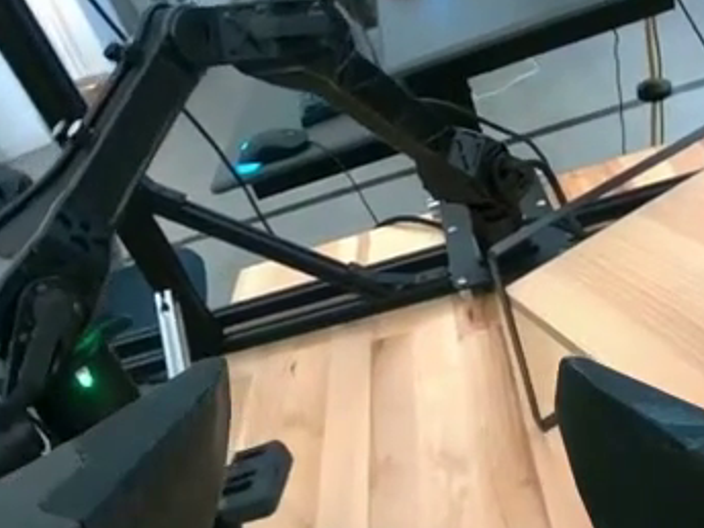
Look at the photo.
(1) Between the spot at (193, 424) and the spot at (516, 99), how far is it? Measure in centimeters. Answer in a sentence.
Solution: distance from the spot at (516, 99) to the spot at (193, 424) is roughly 323.7 cm
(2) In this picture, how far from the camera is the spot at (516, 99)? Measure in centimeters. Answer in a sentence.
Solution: In this image, the depth of the spot at (516, 99) is roughly 311.9 cm.
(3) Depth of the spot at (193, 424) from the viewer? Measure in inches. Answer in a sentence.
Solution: Seen from the camera, the spot at (193, 424) lies at a depth of 3.3 in.
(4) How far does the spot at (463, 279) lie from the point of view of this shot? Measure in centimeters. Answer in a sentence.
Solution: From the lens, the spot at (463, 279) is about 72.2 cm away.
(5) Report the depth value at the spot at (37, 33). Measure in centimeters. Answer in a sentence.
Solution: Looking through the camera, the spot at (37, 33) is about 59.0 cm away.
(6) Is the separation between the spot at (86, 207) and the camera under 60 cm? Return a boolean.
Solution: True
